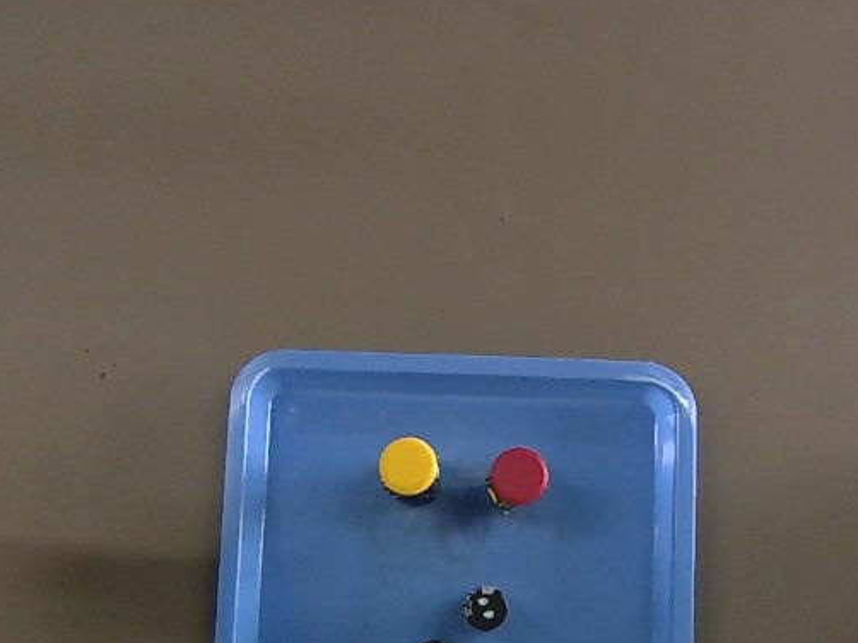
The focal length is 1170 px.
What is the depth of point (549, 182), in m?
0.882
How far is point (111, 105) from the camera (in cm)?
88.8
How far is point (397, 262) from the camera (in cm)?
88.0
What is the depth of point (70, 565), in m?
0.849
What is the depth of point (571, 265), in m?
0.880
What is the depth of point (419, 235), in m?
0.880
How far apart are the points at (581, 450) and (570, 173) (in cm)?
21.2
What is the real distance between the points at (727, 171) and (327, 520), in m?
0.398
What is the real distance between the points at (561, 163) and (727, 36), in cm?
16.0
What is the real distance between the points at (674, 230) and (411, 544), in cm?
30.7
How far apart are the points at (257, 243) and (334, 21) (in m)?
0.180
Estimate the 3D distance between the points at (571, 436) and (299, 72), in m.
0.346
